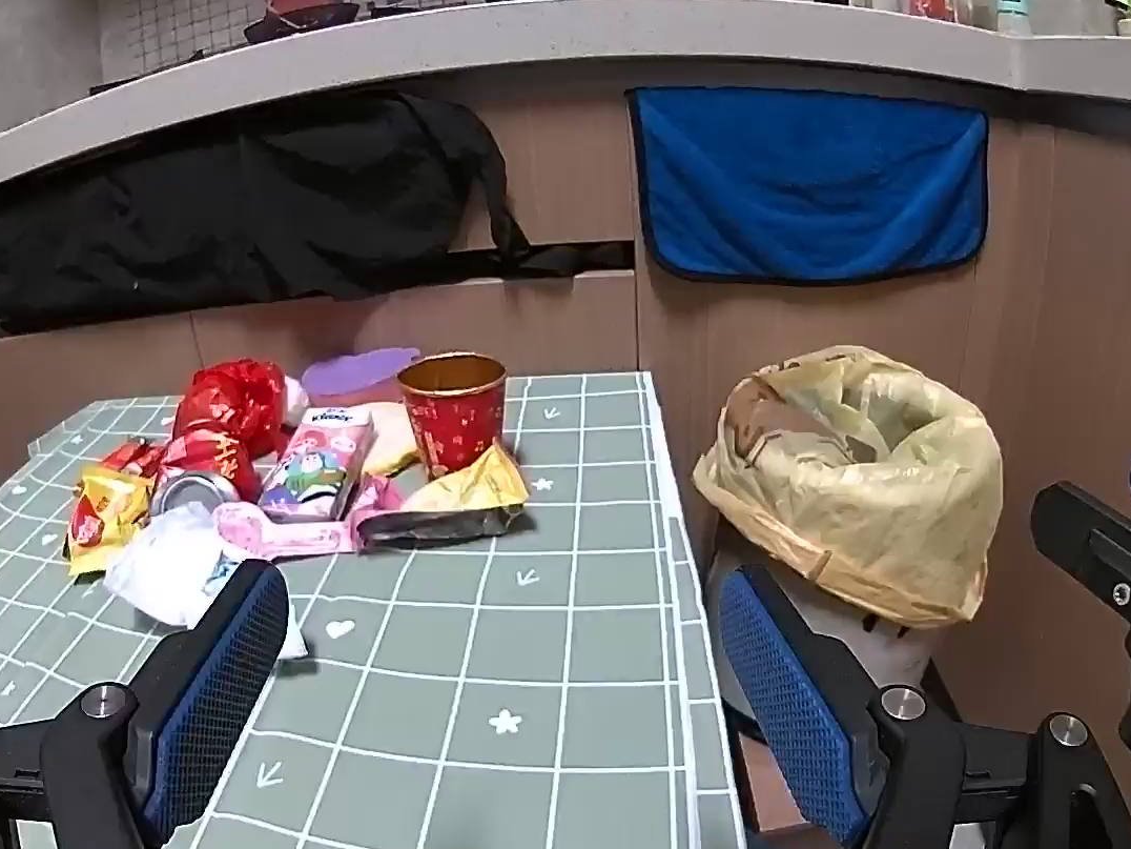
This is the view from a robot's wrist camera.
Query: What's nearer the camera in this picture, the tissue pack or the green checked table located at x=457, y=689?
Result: The green checked table.
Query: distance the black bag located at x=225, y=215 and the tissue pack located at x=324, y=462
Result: Approximately 10.8in.
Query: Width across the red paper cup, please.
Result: Approximately 2.5in.
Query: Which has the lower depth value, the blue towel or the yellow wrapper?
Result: The yellow wrapper.
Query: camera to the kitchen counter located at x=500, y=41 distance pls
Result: Approximately 18.3in.
